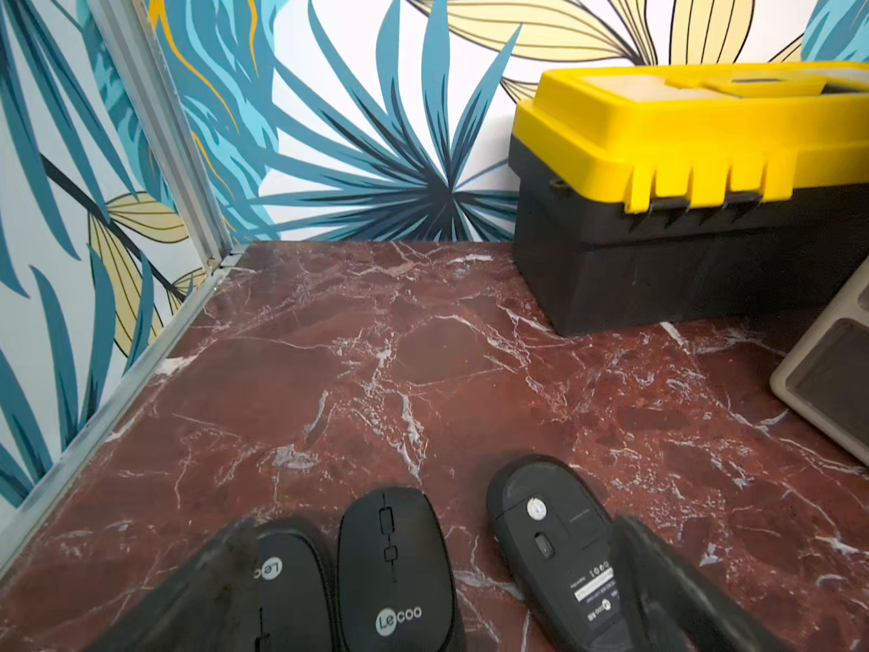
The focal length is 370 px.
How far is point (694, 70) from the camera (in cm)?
32.0
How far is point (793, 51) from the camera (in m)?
0.381
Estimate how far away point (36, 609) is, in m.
0.192
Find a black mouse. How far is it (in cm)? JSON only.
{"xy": [397, 603], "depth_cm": 16.9}
